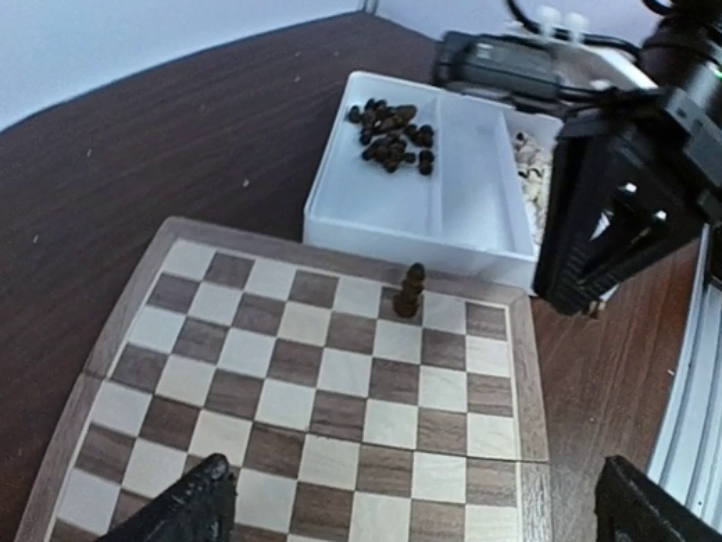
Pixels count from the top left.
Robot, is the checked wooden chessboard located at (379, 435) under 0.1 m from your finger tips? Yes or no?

No.

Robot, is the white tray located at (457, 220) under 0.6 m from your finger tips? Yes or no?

Yes.

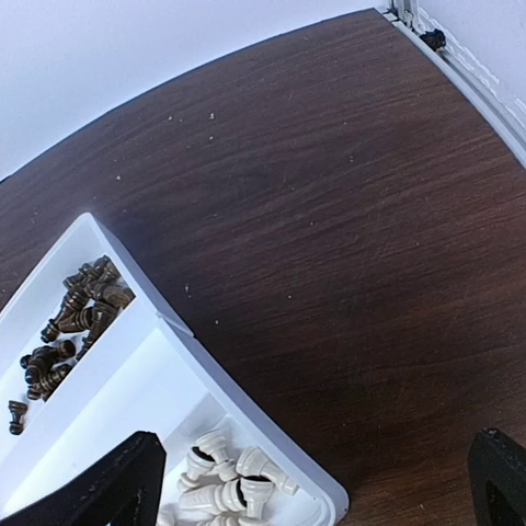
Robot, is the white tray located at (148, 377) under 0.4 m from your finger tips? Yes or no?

Yes.

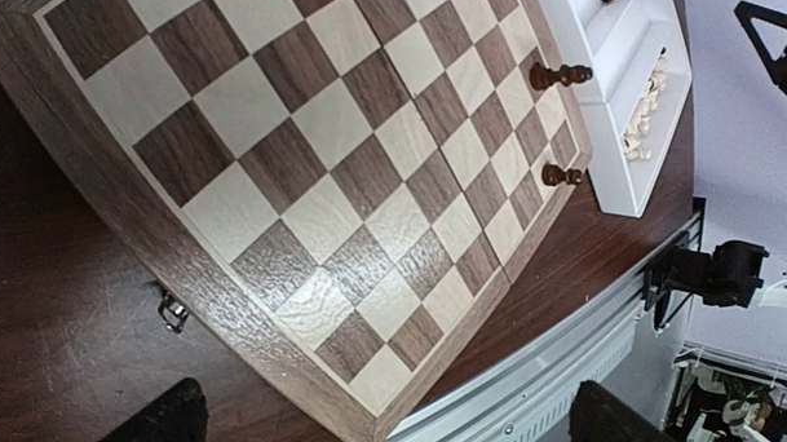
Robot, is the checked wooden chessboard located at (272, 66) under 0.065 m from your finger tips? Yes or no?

No.

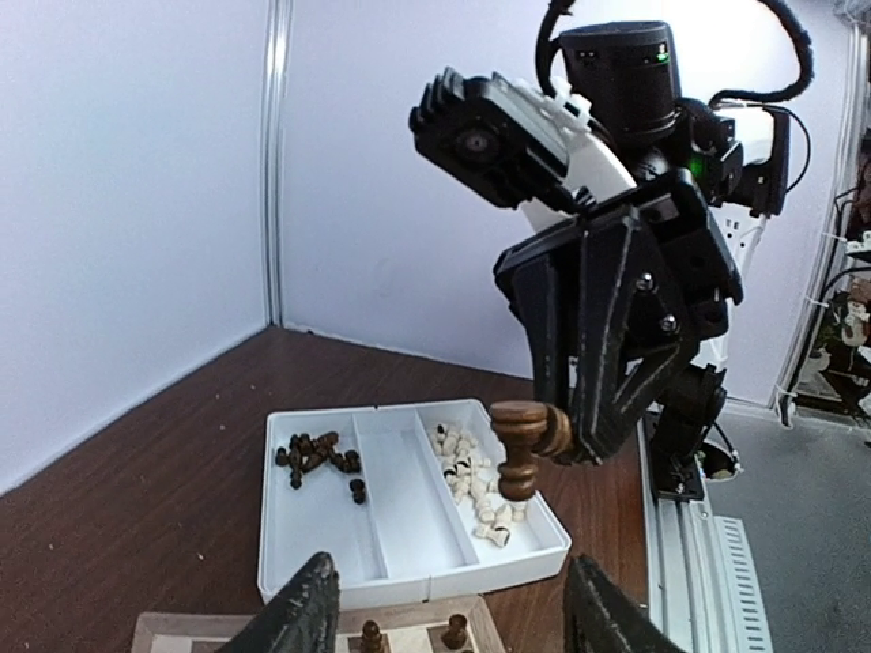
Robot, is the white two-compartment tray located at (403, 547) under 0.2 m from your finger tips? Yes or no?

No.

